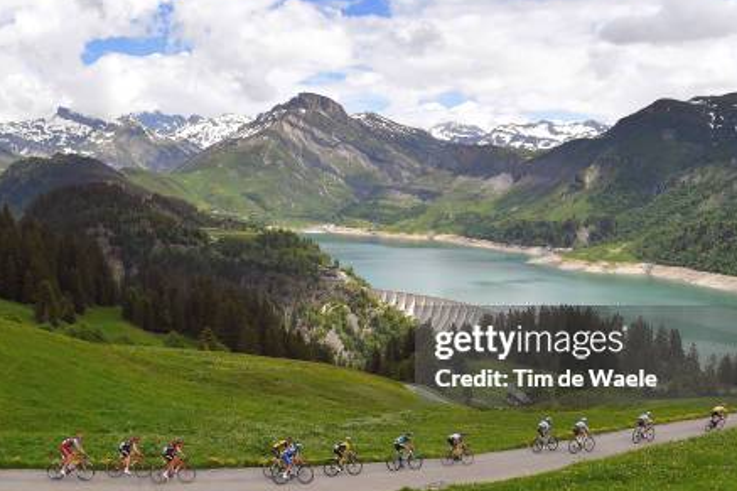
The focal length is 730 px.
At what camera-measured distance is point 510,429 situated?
209 ft

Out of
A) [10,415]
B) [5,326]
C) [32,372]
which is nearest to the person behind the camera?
[10,415]

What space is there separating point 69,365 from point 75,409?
31.9ft

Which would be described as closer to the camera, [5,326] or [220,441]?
[220,441]

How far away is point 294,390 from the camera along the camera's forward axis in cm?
7443

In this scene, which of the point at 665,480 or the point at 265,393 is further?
the point at 265,393

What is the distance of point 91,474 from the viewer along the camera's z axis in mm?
34701

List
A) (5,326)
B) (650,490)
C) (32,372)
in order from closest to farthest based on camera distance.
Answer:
1. (650,490)
2. (32,372)
3. (5,326)

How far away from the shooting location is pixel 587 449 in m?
54.2

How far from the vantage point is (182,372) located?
70968 millimetres

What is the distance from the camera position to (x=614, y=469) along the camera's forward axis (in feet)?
124

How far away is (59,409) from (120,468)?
12.9 meters

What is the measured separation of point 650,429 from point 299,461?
32626 millimetres

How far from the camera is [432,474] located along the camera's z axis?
42.5 metres

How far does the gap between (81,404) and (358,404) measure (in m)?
34.7

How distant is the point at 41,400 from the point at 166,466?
15.8 metres

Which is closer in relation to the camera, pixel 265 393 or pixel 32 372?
pixel 32 372

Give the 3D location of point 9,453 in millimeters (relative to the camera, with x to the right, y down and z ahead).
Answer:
(-17911, 10364, 35225)

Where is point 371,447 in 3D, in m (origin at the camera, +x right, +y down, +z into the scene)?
(0.18, 13.18, 47.43)

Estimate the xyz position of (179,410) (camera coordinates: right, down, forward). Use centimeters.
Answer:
(-1376, 1205, 5216)

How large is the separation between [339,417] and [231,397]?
31.7 ft

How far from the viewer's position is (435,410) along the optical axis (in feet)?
250

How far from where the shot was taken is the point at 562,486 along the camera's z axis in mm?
35577
